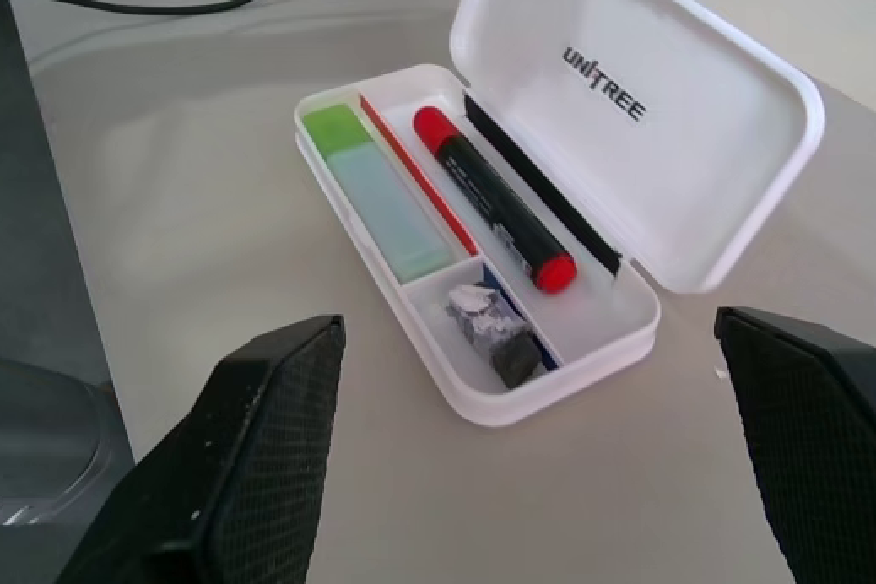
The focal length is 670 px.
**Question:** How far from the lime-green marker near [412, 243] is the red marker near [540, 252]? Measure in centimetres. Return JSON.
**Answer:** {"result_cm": 5.2}

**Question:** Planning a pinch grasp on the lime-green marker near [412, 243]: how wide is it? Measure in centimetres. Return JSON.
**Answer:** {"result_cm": 2.4}

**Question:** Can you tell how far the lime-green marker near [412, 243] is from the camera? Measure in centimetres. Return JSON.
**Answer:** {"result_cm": 27.2}

